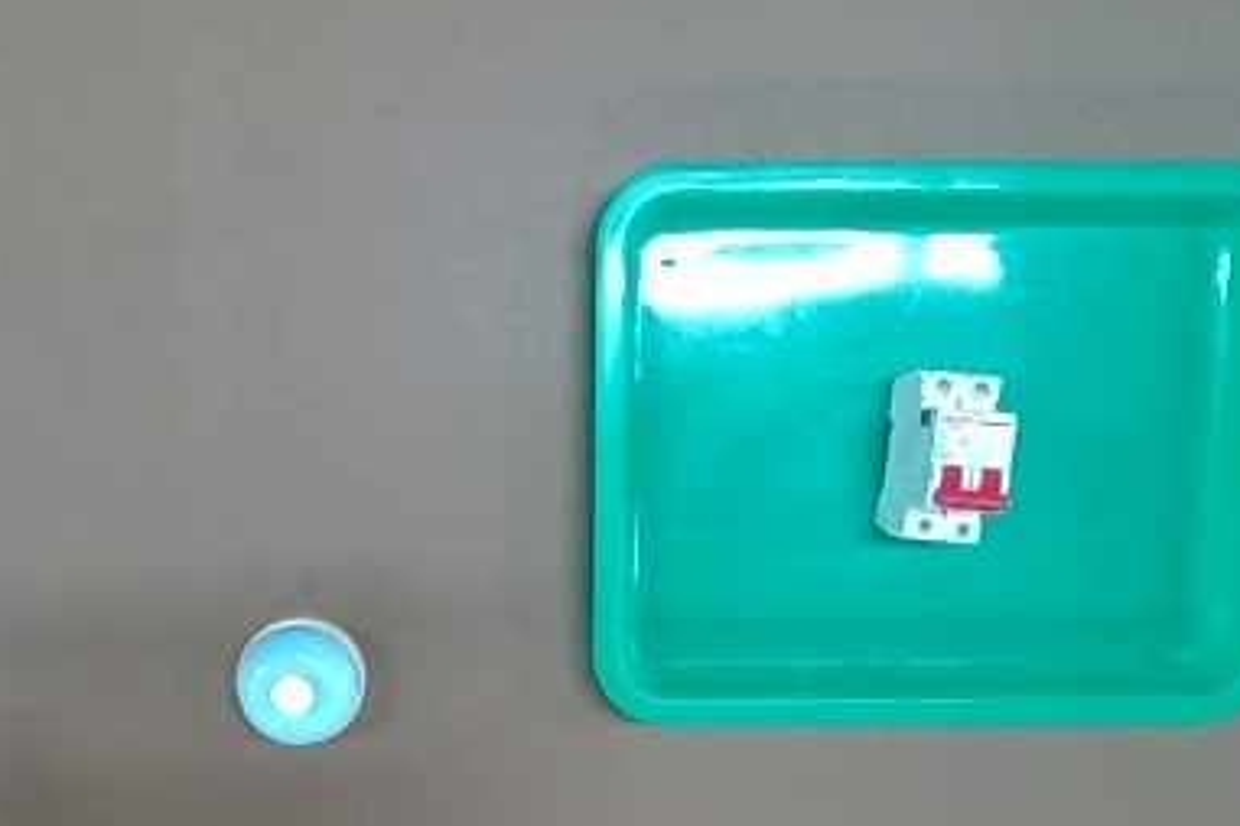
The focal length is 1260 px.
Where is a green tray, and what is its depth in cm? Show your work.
Location: (1137, 297)
Endpoints: (955, 164), (955, 723)
Apparent size = 723 - 164 = 559 px
Physical size ≈ 26.4 cm
Distance = focal length · physical size / apparent size = 1260 · 26.4 / 559 = 59.5 cm
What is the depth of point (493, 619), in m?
0.635
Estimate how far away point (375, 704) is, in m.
0.643
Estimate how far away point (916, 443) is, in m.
0.581
